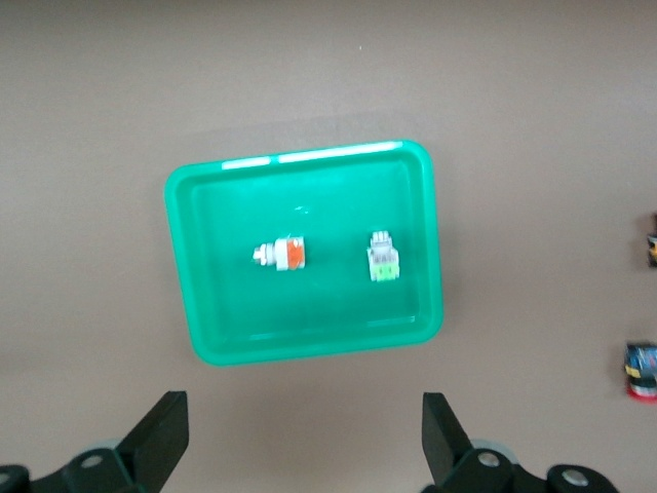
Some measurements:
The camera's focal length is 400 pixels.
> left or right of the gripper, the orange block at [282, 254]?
Confirmed: left.
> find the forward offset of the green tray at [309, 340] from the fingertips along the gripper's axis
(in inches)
Approx. 14.5 in.
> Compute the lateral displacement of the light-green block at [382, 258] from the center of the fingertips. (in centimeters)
7.4 cm to the right.
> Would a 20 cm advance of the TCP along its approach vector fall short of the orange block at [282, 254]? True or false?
True.
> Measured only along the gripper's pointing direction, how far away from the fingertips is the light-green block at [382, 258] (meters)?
0.344 m forward.
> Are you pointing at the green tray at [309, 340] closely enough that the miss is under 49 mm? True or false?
False.
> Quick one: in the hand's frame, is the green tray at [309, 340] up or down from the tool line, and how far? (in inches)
It's 3.6 in down.
